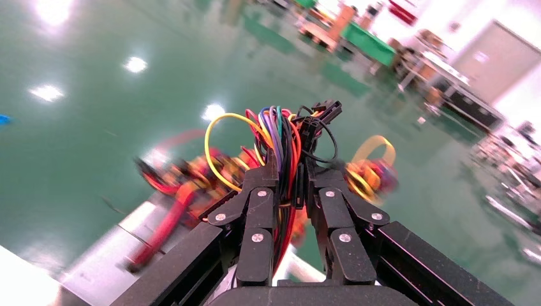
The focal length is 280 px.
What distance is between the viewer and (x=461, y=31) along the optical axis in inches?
265.25

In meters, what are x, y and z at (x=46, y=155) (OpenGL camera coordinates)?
(-1.069, 0.004, -1.305)

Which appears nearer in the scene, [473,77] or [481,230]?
[481,230]

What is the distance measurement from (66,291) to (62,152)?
1433 millimetres

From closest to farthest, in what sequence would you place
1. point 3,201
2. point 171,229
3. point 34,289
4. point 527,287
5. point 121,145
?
point 171,229 < point 34,289 < point 3,201 < point 121,145 < point 527,287

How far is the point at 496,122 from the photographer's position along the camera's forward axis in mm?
6311

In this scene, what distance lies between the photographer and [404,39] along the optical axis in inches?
281.75

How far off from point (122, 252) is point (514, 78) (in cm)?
905.7

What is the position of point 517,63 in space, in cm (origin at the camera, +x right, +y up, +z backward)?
(584.9, 221.9, -659.1)

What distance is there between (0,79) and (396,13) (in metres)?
7.888

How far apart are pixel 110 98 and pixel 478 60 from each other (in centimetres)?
819.8

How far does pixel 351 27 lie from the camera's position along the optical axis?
19.175 ft

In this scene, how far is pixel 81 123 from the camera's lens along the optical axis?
1.520 m

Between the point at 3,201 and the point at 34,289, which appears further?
the point at 3,201

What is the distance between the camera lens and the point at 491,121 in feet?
20.854

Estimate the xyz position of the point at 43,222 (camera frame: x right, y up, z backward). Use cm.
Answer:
(-93.2, -27.1, -111.9)

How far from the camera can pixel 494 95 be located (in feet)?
22.786

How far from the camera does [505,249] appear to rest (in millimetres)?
2900

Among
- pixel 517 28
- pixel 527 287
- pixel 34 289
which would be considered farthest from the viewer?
pixel 517 28

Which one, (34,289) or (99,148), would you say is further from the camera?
(99,148)

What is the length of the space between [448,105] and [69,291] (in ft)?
25.322

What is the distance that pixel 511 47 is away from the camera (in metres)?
6.520

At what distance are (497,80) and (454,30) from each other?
65.01 inches
